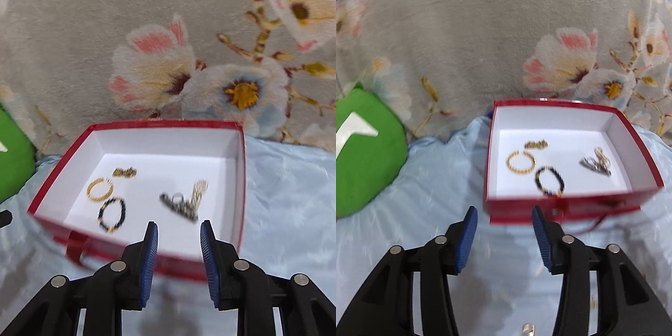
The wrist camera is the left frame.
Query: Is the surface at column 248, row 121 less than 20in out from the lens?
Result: yes
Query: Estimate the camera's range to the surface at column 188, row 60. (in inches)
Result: ~12.3in
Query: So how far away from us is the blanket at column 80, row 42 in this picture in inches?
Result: ~11.9in
